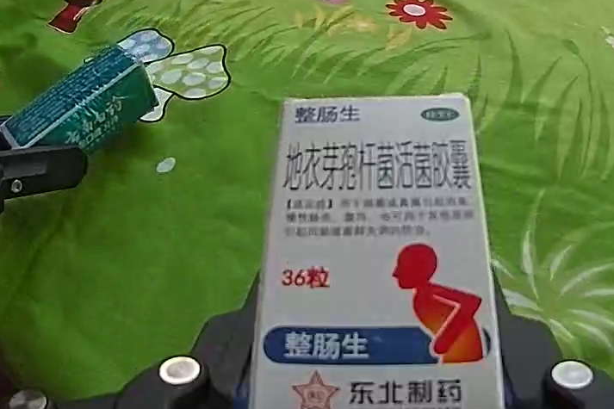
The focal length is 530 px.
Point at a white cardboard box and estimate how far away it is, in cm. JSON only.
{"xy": [378, 337], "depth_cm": 8.0}
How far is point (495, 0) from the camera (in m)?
0.326
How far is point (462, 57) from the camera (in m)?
0.283
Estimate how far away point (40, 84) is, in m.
0.267
